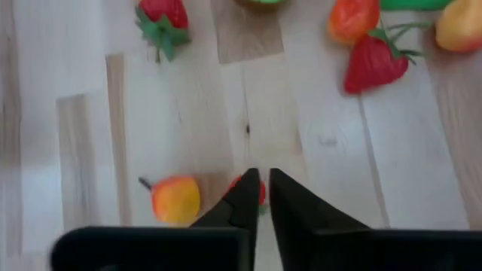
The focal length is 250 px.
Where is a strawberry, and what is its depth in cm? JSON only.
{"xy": [379, 61], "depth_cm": 13.4}
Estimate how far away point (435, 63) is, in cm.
15.6
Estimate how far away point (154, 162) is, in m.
0.172
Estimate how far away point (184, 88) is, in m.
0.175
